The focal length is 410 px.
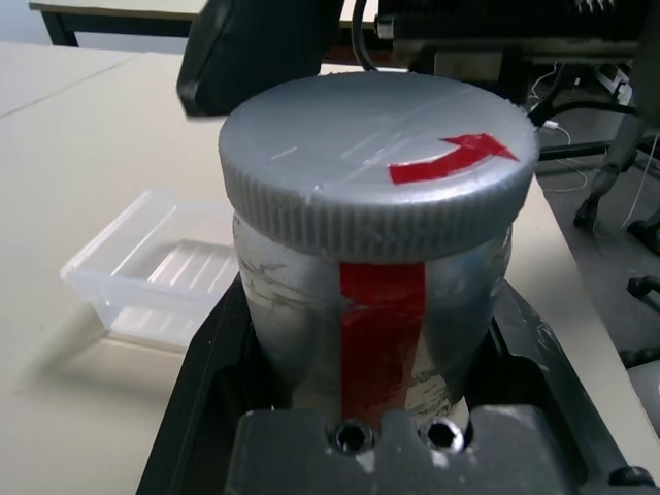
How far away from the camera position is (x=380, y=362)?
7.2cm

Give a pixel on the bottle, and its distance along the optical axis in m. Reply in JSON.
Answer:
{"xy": [376, 309], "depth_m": 0.065}

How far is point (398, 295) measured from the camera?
0.06m

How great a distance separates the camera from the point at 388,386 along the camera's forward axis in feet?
0.25

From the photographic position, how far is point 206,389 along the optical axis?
0.07 meters

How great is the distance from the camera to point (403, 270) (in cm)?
6.1

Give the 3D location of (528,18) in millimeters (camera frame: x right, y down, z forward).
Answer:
(60, -71, 123)

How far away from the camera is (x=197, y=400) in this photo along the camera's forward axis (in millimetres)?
72

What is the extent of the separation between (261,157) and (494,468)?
55 millimetres

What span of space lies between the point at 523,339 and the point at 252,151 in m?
0.06

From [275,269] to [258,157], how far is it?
1.8 cm

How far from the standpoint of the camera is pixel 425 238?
0.06m

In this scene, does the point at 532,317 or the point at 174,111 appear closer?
the point at 532,317

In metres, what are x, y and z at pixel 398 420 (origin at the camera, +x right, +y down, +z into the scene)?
(0.010, 0.026, 0.061)

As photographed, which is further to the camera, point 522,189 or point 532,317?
point 532,317

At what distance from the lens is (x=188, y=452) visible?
6.4 cm
